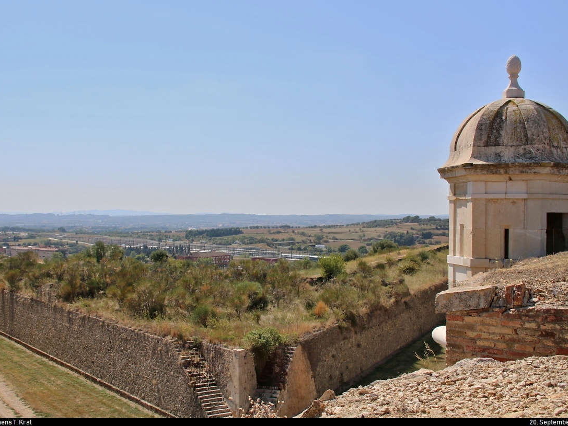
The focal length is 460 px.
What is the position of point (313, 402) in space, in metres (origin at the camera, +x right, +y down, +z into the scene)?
(0.30, 1.91, 4.63)

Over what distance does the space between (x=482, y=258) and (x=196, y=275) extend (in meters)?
16.5

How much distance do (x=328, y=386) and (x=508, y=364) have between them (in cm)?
999

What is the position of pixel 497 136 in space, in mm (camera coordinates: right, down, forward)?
(3824, -1376, 8204)

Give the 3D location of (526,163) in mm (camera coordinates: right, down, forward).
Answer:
(4101, -827, 7711)

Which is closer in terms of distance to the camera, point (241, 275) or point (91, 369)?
point (91, 369)

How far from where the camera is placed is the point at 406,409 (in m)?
3.92

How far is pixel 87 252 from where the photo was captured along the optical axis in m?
34.8

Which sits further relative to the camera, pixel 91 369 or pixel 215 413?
pixel 91 369

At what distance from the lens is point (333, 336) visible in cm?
1434

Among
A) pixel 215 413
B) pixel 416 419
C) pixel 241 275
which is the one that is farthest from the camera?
pixel 241 275

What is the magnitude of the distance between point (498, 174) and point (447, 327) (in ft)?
11.9

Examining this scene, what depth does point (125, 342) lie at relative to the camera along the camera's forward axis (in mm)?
15024

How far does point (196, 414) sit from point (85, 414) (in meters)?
3.89

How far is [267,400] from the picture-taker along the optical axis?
38.4 feet

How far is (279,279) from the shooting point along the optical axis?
20.8 m

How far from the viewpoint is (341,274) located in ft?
74.2

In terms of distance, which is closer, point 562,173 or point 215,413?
point 562,173

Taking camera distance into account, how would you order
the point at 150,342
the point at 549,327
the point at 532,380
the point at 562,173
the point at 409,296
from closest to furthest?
the point at 532,380 < the point at 549,327 < the point at 562,173 < the point at 150,342 < the point at 409,296

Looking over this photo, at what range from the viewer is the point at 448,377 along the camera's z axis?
14.8 ft

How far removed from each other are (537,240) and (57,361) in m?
18.1

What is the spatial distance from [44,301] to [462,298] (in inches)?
772

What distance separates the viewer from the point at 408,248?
38.4 metres
